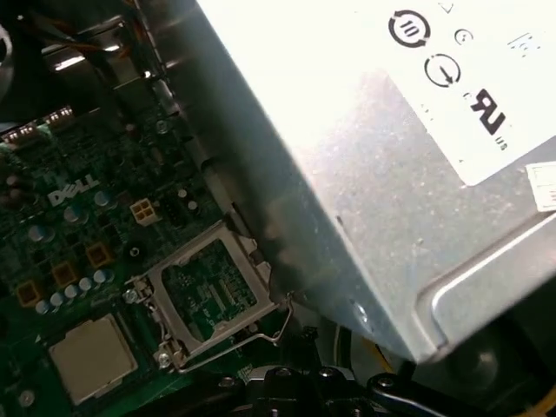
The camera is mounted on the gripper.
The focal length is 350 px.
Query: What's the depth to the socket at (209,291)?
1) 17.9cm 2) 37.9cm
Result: 1)
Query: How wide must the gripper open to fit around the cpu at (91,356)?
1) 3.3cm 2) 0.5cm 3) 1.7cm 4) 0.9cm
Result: 1)
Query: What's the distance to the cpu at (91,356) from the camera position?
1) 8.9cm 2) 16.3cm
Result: 2)
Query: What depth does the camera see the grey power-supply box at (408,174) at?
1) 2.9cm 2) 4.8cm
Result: 2)
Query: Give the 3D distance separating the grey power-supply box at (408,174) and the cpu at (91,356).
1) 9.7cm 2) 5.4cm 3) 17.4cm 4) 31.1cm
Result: 3)
